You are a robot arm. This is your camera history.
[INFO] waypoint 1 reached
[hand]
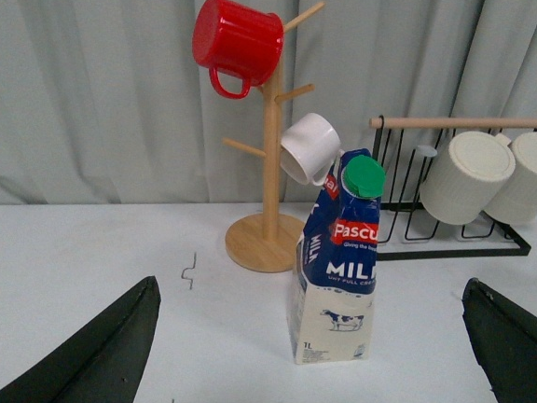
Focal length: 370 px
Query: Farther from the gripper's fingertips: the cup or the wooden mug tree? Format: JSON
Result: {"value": "wooden mug tree"}
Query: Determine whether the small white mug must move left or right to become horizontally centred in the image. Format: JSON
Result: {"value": "left"}
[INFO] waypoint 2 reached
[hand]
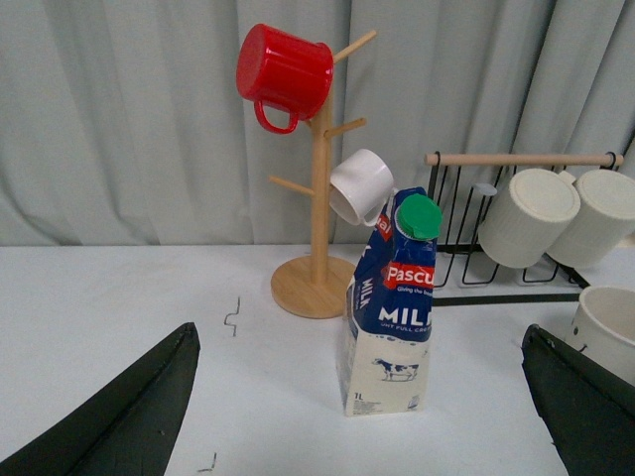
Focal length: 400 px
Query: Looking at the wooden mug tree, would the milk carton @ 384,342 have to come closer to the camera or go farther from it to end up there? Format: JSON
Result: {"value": "farther"}
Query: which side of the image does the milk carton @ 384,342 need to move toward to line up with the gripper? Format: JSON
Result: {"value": "left"}
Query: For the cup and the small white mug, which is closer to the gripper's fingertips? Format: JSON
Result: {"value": "cup"}
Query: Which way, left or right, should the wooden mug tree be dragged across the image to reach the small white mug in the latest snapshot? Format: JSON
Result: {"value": "right"}
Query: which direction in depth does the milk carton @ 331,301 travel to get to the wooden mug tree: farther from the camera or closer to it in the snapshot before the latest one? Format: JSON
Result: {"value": "farther"}
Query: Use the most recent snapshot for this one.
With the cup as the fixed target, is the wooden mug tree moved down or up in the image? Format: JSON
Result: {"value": "up"}
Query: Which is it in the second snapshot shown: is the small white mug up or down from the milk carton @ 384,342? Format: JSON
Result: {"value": "up"}
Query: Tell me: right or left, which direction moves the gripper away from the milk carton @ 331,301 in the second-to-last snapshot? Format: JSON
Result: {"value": "left"}
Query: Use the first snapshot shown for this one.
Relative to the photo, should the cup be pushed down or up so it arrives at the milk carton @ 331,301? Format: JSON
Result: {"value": "down"}
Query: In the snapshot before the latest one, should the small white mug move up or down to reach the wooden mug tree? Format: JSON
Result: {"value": "down"}
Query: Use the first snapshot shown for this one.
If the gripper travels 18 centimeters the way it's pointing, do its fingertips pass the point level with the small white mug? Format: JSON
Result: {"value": false}
